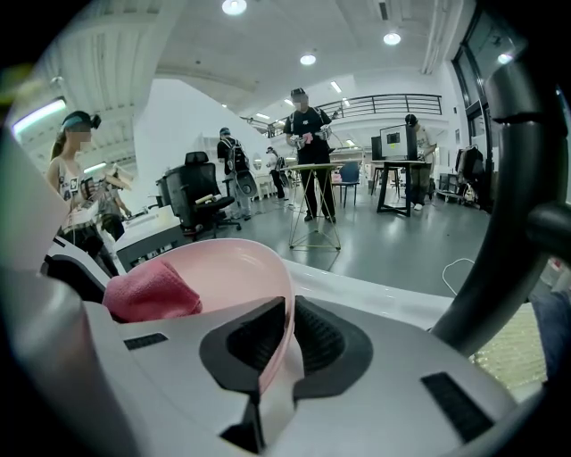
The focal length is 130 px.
Distance of the point at [384, 218] from the lens? Tell me briefly.
1.6 metres from the camera.
What's the depth of the point at [368, 229] in this frame? Tell me briefly.
About 1.4 metres from the camera.
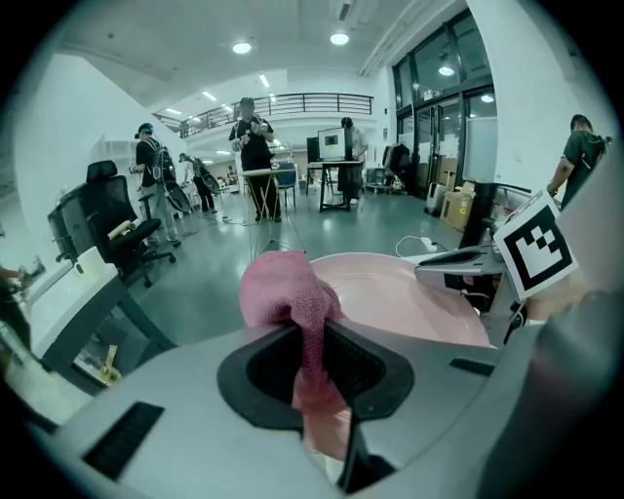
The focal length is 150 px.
Distance of the point at [394, 238] from the lens? Tell me briefly.
1.5 metres from the camera.
What's the depth of the point at [309, 242] in this frame? Tell me briefly.
About 1.4 metres from the camera.
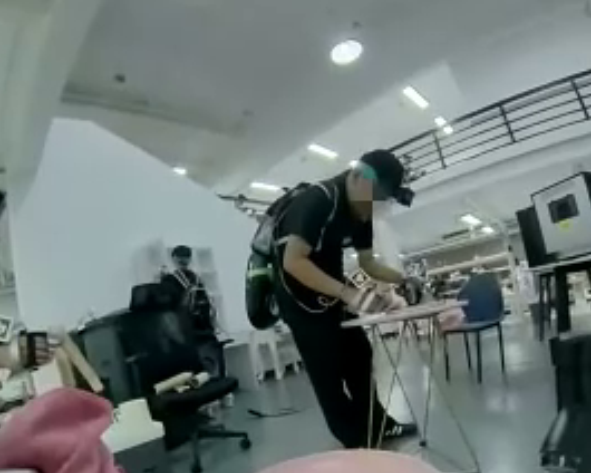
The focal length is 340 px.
Distance of the point at [565, 360] from the lens? Tell me briefly.
0.2 metres from the camera.
What's the depth of the point at [152, 387] in this frame? Tell me briefly.
About 1.9 metres from the camera.
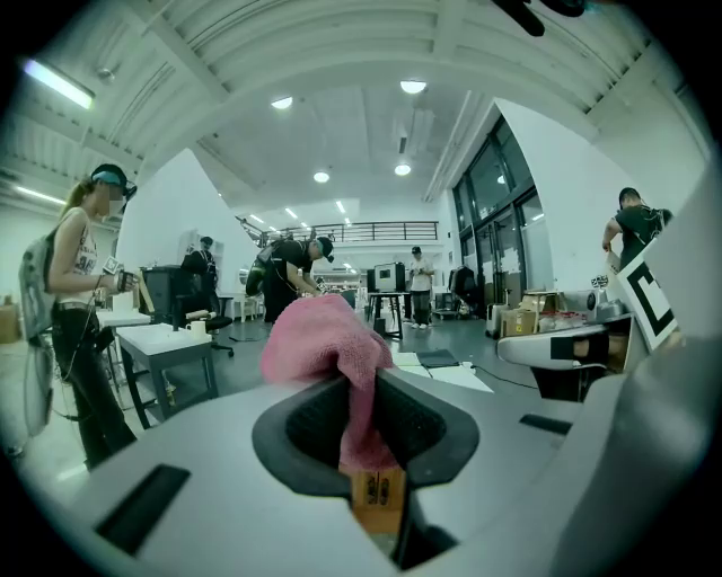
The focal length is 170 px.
Distance of the point at [455, 242] from the lens? Tell me briefly.
5.7 metres from the camera.
What's the depth of the point at [220, 265] in this frame? Tell me briefly.
About 3.3 metres from the camera.
